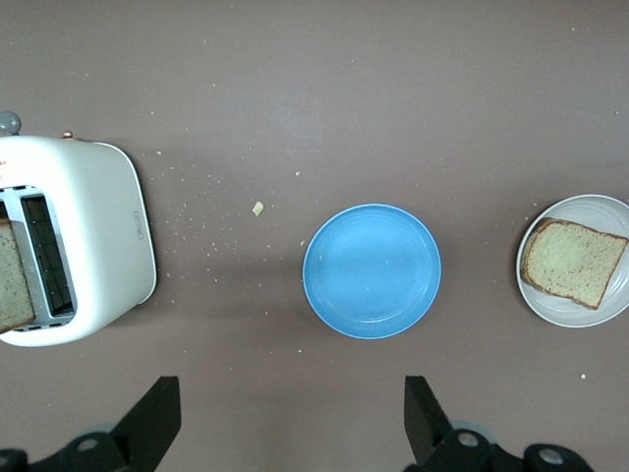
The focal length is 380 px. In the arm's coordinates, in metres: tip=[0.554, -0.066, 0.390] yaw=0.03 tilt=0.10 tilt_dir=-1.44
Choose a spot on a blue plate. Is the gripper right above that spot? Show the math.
Blue plate: pixel (371, 271)
Where the gripper would land: (307, 232)
Gap right in the image ~ 0.092 m
Gap up in the image ~ -0.060 m
Image right, in the arm's axes = (cos(yaw), sin(yaw)) = (cos(0.03), sin(0.03)) = (1.000, 0.030)
Image up, in the arm's axes = (-sin(yaw), cos(yaw)) = (-0.030, 1.000)
Move = gap right * image right + gap up * image up = 0.092 * (1.000, 0.030) + (-0.060) * (-0.030, 1.000) = (0.094, -0.057) m
Target = tip + move = (0.554, -0.066) + (0.094, -0.057) = (0.648, -0.123) m
Length of the move = sqrt(0.094**2 + (-0.057)**2) = 0.110 m
Lined up (within 0.02 m)? 0.110 >= 0.02, so no
